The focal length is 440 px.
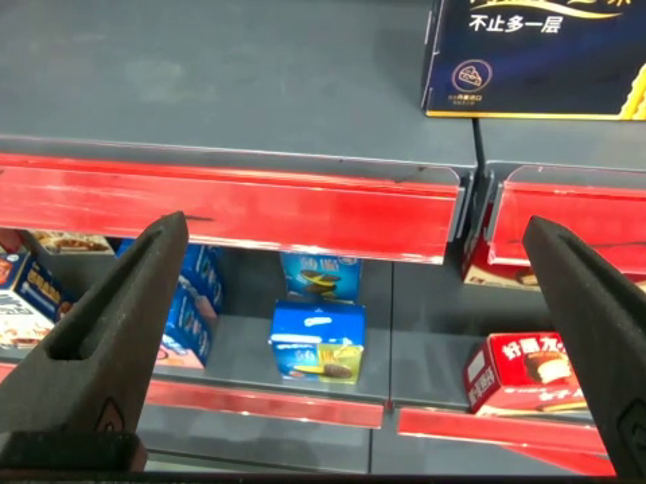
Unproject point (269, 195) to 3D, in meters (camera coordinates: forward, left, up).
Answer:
(0.204, 0.025, 0.022)

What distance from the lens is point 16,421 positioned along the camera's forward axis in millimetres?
65

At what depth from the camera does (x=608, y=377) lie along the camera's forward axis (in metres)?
0.086

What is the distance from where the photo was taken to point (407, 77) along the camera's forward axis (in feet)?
0.766

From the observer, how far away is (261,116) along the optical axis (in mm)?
220

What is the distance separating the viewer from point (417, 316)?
59.5 cm

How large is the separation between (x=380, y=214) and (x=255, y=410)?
0.445 meters

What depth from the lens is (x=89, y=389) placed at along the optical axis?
0.233 ft

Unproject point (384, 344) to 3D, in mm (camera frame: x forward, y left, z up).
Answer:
(577, -80, -135)

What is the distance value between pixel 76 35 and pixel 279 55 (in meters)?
0.130

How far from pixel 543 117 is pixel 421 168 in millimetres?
66

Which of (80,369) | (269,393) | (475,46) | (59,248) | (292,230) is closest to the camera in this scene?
(80,369)

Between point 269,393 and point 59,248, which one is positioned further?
point 59,248

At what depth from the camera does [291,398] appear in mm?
546

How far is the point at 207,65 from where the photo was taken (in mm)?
247

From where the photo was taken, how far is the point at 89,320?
8.5 centimetres

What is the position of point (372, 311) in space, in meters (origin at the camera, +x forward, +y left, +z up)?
(0.600, -0.067, -0.095)

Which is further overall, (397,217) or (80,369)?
(397,217)

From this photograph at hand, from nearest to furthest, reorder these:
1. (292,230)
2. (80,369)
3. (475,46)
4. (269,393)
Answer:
1. (80,369)
2. (475,46)
3. (292,230)
4. (269,393)

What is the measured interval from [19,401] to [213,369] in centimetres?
52.3

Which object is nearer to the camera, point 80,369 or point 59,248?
point 80,369

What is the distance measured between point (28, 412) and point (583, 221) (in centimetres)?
20.6

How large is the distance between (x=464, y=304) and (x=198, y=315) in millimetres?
352
